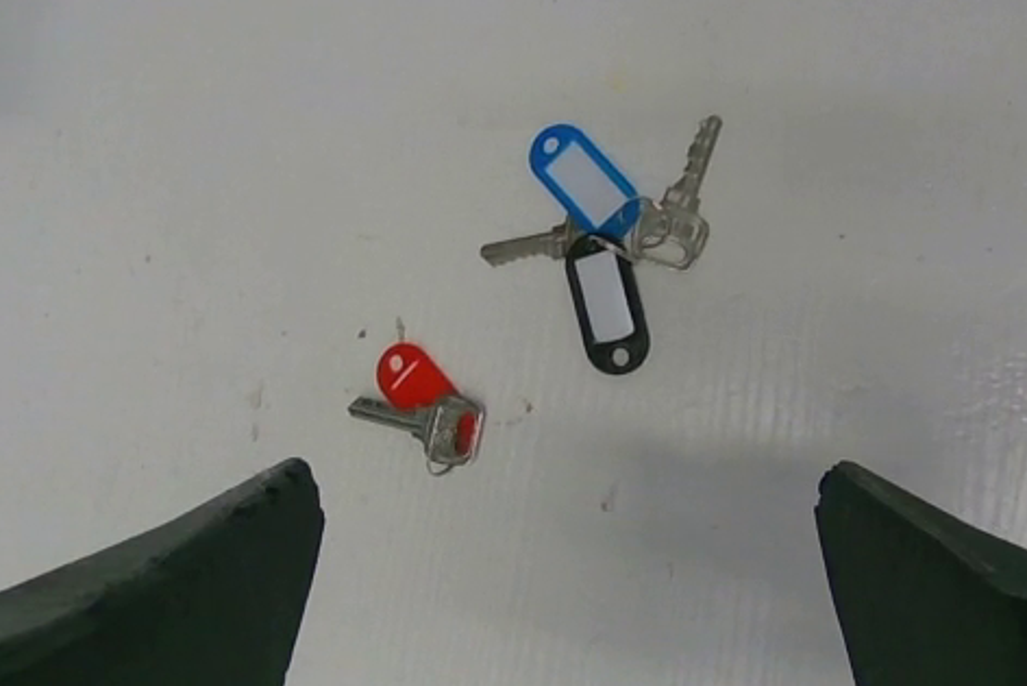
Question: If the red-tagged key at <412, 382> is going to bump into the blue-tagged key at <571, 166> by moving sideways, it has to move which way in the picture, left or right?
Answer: right

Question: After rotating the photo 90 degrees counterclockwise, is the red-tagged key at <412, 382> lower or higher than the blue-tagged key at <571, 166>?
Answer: lower

